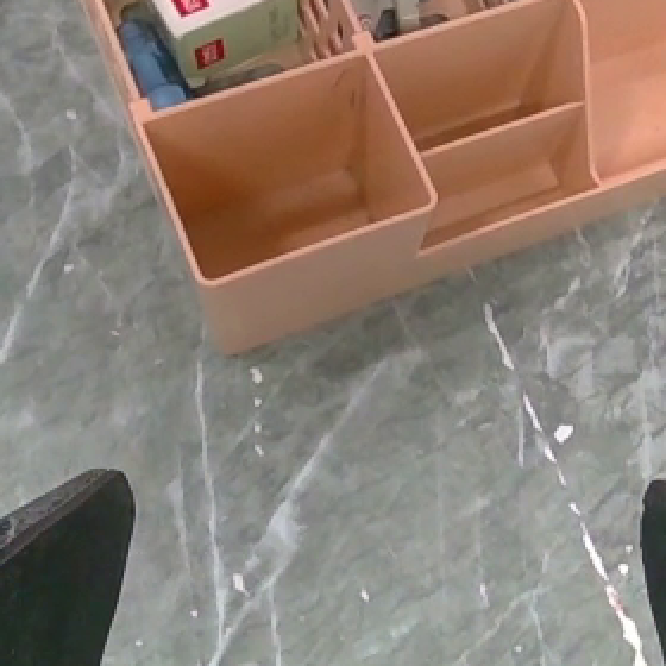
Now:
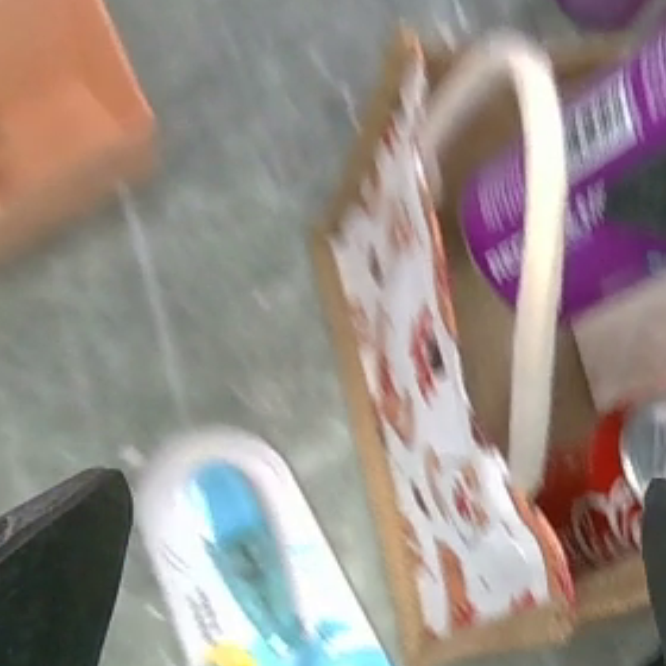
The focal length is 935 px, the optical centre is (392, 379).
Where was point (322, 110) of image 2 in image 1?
out of view
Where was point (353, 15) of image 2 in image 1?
out of view
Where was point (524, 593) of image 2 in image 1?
out of view
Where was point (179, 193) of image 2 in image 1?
out of view
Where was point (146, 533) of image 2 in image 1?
out of view
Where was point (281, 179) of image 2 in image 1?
out of view
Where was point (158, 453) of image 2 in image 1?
out of view
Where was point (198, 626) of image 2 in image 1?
out of view
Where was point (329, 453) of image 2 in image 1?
out of view
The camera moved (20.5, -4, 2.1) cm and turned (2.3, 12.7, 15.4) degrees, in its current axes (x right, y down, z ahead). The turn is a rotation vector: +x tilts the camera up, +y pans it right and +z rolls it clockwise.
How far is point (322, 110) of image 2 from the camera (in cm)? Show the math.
Same point in image 1: out of view, so can't triangulate
Depth by eye ~ 49.6 cm
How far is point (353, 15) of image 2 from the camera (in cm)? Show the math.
Same point in image 1: out of view, so can't triangulate
Depth by eye ~ 52.1 cm
